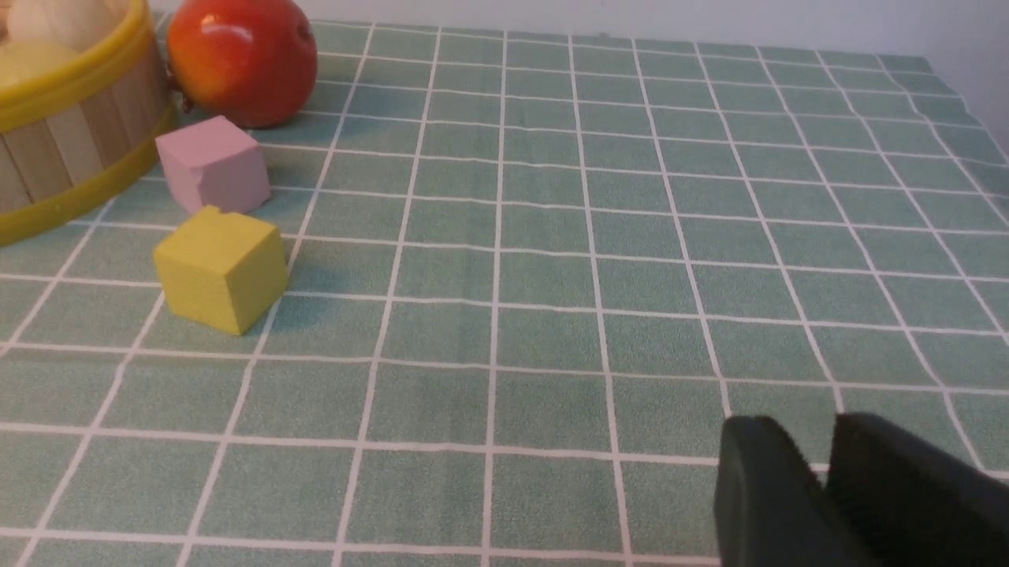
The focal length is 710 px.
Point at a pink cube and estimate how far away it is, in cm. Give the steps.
Location: (211, 164)
Opposite edges: (168, 184), (262, 154)
Span in pixels = sqrt((262 - 168)^2 + (184 - 154)^2) = 99 px
Physical span ≈ 4.9 cm
Depth = focal length * physical span / span in pixels = 710 * 4.9 / 99 = 35.1 cm
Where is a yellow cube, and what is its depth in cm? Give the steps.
Location: (221, 268)
Opposite edges: (200, 323), (240, 214)
Span in pixels = sqrt((240 - 200)^2 + (323 - 214)^2) = 116 px
Physical span ≈ 4.9 cm
Depth = focal length * physical span / span in pixels = 710 * 4.9 / 116 = 30.0 cm
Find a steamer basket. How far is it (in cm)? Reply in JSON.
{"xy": [70, 134], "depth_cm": 33.0}
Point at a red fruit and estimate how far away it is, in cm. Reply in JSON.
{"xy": [240, 58], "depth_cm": 37.1}
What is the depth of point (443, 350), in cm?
30.2
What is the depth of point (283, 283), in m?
0.317
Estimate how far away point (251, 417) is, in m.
0.271
